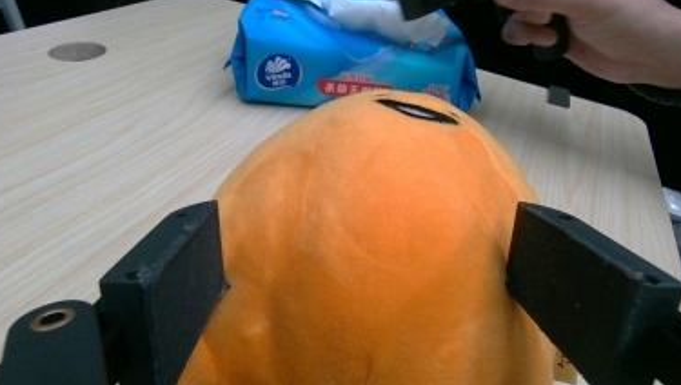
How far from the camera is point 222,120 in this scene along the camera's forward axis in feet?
1.01

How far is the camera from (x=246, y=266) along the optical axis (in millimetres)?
96

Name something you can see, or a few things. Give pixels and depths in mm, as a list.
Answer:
- wipe pack (345, 62): 310 mm

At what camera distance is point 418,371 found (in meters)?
0.08

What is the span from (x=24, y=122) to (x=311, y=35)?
0.22m

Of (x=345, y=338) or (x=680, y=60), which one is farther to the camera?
(x=680, y=60)

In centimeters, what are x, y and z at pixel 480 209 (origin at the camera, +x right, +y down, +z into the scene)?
(3.5, 0.4, 9.9)

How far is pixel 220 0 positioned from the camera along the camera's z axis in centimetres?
54.7

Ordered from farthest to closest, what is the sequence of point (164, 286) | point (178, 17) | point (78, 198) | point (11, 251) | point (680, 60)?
point (178, 17), point (680, 60), point (78, 198), point (11, 251), point (164, 286)

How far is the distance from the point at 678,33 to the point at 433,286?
292mm

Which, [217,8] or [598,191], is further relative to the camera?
[217,8]

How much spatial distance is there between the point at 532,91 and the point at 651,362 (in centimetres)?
41.4

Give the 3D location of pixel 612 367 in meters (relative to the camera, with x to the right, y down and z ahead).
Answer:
(0.047, 0.030, 0.068)

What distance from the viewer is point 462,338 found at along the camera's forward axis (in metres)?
0.09

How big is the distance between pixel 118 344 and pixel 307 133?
0.07 meters

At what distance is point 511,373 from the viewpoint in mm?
90

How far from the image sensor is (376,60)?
31.1 cm

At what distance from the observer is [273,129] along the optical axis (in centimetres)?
30.7
